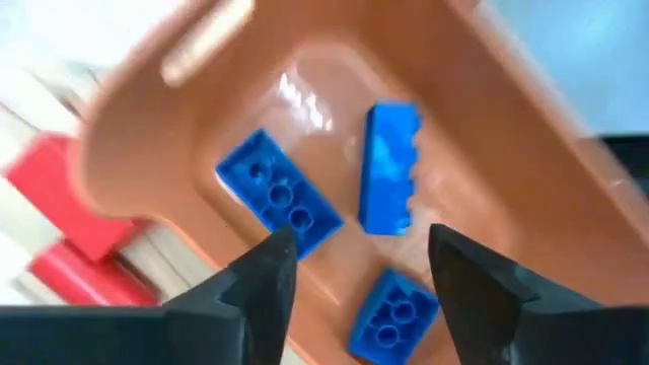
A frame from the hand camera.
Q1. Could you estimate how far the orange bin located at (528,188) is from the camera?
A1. 15.7 centimetres

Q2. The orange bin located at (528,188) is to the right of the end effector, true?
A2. yes

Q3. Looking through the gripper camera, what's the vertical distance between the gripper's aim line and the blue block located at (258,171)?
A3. up 0.4 centimetres

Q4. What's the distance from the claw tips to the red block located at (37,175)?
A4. 16.0 centimetres

